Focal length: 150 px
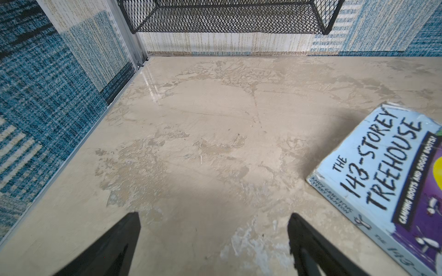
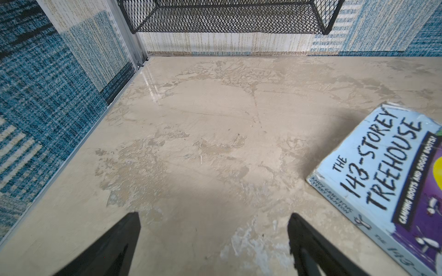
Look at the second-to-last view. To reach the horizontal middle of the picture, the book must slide left.
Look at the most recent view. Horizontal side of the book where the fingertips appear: left
